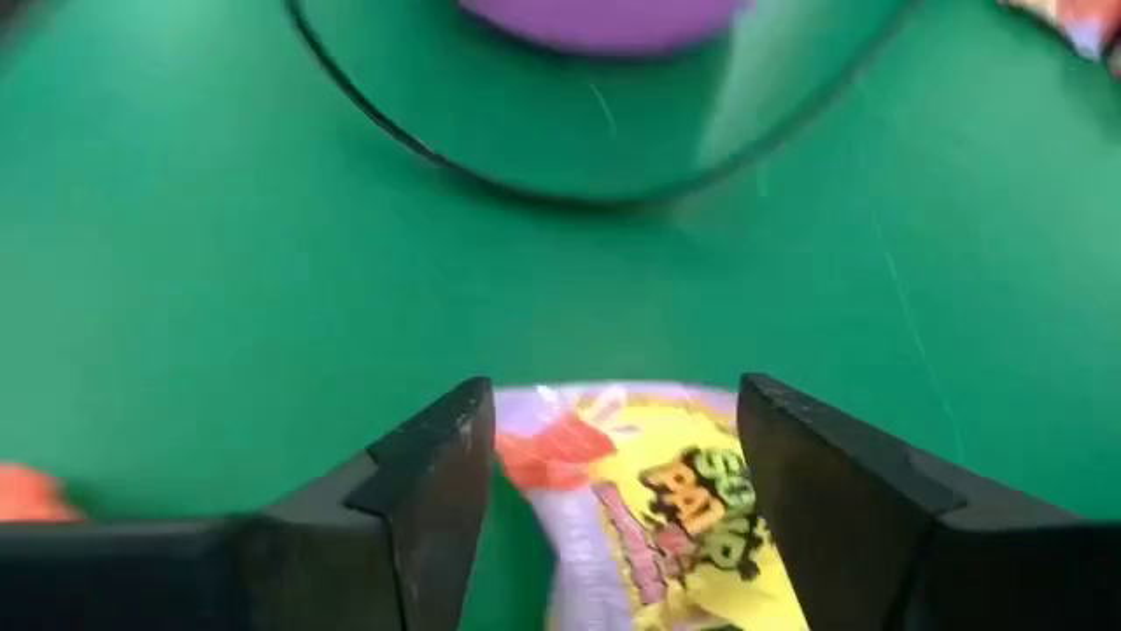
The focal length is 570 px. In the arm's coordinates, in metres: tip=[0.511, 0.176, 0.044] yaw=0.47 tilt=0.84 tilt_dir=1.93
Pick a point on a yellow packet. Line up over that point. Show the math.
Yellow packet: pixel (613, 430)
Where the gripper would land: (589, 442)
Offset right in the picture: about 0.005 m
Offset up in the picture: about 0.003 m
Picture right, in the arm's axes = (cos(yaw), sin(yaw)) = (cos(0.47), sin(0.47)) = (0.892, 0.453)
Picture up, in the arm's axes = (-sin(yaw), cos(yaw)) = (-0.453, 0.892)
Move = offset right * picture right + offset up * picture up = 0.005 * (0.892, 0.453) + 0.003 * (-0.453, 0.892) = (0.003, 0.005) m
New position = tip + move = (0.511, 0.176) + (0.003, 0.005) = (0.514, 0.181) m
Length of the move = sqrt(0.003^2 + 0.005^2) = 0.006 m
Lined up to begin with (within 0.02 m)? 0.006 < 0.02, so yes
